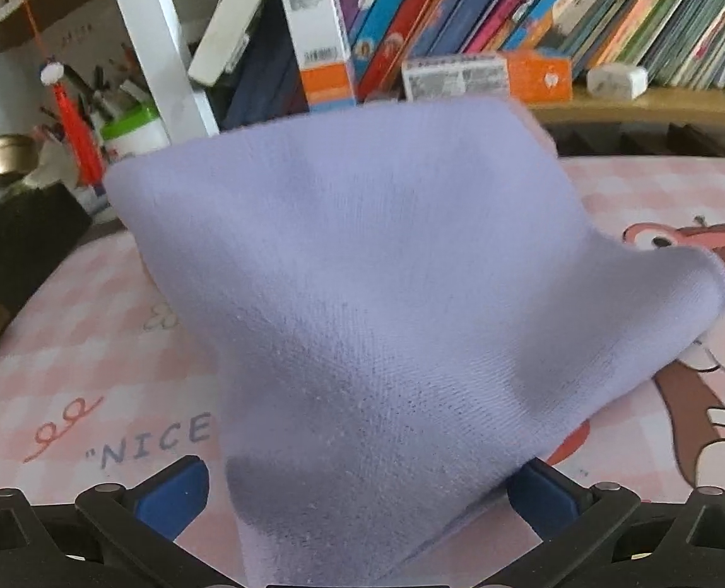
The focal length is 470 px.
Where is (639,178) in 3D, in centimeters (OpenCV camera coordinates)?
(20.8, -9.3, 30.6)

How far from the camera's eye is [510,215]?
20.9cm

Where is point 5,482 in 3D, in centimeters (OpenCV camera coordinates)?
(-20.4, 10.1, 19.6)

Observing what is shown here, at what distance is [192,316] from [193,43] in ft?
1.06

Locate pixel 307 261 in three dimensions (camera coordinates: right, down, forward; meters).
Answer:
(-0.017, -0.010, 0.148)

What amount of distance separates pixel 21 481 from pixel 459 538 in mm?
230

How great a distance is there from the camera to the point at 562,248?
8.47 inches

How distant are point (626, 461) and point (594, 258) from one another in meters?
0.11

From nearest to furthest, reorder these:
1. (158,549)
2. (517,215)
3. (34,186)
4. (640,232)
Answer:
(158,549) < (517,215) < (640,232) < (34,186)

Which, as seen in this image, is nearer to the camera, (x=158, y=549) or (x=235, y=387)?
(x=158, y=549)

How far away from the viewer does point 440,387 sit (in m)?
0.12

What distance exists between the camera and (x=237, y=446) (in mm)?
138

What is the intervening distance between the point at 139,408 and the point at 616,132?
2.151 feet

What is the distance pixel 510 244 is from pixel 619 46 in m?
0.33

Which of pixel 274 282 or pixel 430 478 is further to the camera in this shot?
pixel 274 282

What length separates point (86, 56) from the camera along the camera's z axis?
1.940ft

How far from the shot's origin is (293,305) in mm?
133

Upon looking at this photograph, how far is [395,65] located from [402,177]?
0.26 meters

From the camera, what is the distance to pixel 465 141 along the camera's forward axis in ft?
0.73

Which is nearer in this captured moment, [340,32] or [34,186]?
[340,32]

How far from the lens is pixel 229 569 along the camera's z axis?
143 mm

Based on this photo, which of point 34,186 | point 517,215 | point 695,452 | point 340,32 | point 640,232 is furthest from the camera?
point 34,186

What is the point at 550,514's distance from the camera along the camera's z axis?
101 millimetres
